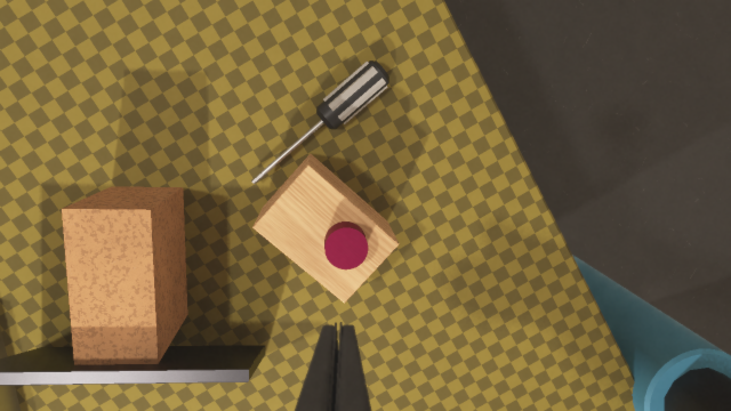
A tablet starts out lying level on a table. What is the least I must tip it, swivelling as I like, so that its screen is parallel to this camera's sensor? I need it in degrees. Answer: 12°
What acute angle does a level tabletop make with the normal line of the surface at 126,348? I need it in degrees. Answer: 90°
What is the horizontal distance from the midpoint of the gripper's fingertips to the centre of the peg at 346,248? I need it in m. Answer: 0.019 m
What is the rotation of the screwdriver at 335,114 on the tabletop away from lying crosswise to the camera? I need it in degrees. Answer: 40°
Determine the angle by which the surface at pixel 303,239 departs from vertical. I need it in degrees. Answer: 90°
